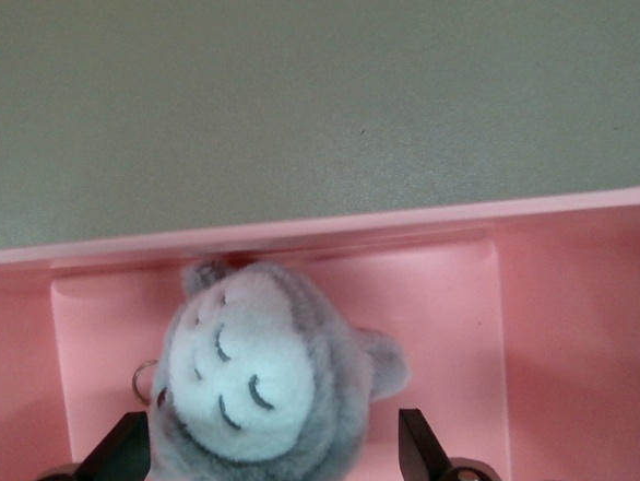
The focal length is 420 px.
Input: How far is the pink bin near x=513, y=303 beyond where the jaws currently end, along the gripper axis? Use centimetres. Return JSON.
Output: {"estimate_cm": 2.5}
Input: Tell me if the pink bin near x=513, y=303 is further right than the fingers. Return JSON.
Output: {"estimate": true}
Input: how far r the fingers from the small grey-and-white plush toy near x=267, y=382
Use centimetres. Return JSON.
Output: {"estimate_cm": 3.8}
